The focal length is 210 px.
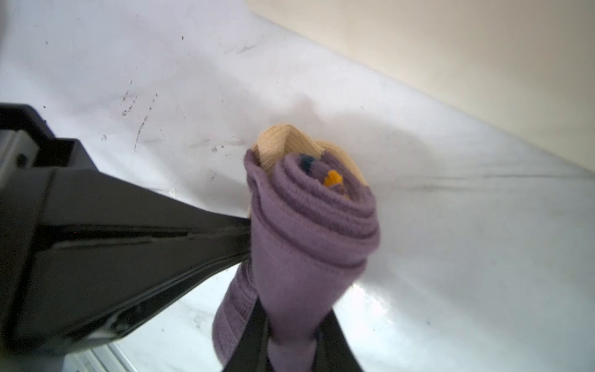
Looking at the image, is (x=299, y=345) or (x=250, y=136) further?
(x=250, y=136)

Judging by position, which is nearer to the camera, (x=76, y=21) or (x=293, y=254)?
(x=293, y=254)

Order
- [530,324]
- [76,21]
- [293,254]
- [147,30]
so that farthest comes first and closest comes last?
[76,21], [147,30], [530,324], [293,254]

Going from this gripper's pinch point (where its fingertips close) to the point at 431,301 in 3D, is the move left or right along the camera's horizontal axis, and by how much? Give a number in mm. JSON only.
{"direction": "right", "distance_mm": 70}

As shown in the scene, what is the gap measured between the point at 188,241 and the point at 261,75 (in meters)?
0.091

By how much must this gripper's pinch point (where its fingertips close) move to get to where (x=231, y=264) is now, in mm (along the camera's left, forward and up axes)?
(28, 8, 10)

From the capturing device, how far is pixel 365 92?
0.333 feet

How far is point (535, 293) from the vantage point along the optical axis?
0.087 m

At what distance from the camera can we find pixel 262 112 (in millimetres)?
123

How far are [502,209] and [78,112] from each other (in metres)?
0.309

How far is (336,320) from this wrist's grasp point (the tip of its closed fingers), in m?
0.029

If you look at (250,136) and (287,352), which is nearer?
(287,352)

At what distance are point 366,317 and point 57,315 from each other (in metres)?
0.124

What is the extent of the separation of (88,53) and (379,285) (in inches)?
10.83

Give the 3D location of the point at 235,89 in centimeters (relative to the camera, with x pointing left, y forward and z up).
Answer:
(3.4, 12.8, 5.1)

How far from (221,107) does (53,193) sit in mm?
89

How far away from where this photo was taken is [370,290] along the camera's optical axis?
0.366 feet

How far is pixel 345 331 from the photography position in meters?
0.119

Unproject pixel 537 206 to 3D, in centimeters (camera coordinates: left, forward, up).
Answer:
(-10.0, 8.4, -1.1)

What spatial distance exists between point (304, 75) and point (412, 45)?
0.051 metres

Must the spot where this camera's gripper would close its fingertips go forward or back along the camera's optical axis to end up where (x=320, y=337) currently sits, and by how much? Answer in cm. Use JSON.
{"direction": "back", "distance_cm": 3.0}

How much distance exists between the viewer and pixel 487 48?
8.3 centimetres

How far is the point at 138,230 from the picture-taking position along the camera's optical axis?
70mm

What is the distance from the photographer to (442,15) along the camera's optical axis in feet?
0.285

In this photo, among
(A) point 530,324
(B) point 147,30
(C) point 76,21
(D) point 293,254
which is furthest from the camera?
(C) point 76,21

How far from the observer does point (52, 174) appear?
6.3cm

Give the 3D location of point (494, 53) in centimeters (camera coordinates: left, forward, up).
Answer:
(-8.1, 8.2, 4.6)
